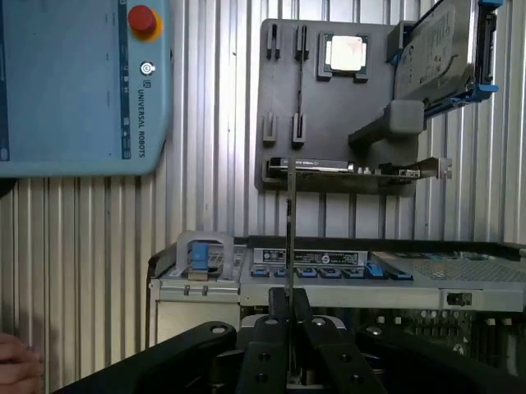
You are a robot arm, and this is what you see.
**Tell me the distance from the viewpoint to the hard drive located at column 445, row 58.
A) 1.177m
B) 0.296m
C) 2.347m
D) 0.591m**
B)

